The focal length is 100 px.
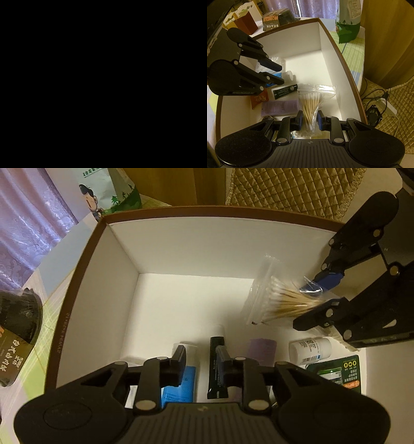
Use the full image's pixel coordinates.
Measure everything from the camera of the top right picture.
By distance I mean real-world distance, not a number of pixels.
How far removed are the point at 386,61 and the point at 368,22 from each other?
0.924 ft

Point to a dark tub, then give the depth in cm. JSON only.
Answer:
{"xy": [277, 19], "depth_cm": 32.9}

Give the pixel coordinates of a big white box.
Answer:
[320,38]

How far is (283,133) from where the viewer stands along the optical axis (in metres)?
0.065

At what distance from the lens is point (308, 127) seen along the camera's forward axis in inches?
4.87

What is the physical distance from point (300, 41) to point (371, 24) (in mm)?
377

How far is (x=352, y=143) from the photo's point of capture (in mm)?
51

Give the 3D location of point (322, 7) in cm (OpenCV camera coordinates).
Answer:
(17.6, -113.6, 96.9)

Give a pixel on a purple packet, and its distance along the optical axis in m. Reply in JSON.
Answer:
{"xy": [281, 108], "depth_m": 0.207}

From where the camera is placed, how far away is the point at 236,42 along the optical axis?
0.367 feet

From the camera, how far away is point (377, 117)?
44.8cm

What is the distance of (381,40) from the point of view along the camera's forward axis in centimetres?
35.9

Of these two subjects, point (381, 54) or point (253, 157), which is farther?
point (381, 54)

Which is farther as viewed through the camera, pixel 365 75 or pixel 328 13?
pixel 328 13

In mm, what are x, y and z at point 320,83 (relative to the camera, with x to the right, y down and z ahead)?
(27, -16, 247)

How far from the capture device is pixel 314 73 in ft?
0.858

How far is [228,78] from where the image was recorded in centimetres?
8.7

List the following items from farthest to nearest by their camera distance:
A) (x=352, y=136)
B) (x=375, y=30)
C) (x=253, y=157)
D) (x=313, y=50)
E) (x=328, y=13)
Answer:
1. (x=328, y=13)
2. (x=375, y=30)
3. (x=313, y=50)
4. (x=352, y=136)
5. (x=253, y=157)

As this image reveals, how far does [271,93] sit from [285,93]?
1.80 inches

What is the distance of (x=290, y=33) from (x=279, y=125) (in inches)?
8.95
